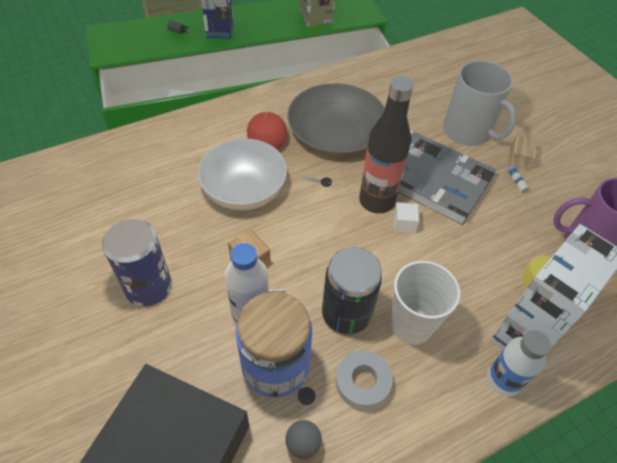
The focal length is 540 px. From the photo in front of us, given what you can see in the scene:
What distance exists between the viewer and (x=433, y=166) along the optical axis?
88.5 cm

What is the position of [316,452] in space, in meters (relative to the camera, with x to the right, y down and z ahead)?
(0.009, 0.253, 0.613)

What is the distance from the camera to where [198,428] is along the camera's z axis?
0.589 m

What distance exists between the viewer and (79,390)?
66.9 cm

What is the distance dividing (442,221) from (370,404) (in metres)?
0.327

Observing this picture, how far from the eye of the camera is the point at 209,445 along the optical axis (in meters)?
0.580

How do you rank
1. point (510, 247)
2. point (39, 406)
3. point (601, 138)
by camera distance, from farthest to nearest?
point (601, 138) → point (510, 247) → point (39, 406)

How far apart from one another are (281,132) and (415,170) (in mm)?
229

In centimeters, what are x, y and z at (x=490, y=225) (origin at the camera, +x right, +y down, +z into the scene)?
(28.6, -1.0, 84.3)

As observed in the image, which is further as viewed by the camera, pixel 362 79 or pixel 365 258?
pixel 362 79

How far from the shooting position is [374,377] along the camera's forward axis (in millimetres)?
688

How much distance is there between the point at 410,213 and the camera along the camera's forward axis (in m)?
0.809

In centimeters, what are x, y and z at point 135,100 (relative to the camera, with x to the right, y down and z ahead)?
(-51.2, -38.6, 158.5)

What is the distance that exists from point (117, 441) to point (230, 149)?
472 millimetres

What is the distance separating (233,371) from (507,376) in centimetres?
33.9

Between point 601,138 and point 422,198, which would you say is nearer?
point 422,198

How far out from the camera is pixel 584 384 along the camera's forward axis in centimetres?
69.5

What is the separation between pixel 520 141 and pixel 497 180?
8.1 centimetres

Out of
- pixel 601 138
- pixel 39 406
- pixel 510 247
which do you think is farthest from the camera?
pixel 601 138

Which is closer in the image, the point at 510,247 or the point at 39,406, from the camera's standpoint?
the point at 39,406

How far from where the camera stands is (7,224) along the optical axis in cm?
81.4

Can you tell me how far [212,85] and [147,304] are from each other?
106.1 centimetres

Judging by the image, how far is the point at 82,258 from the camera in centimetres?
78.2
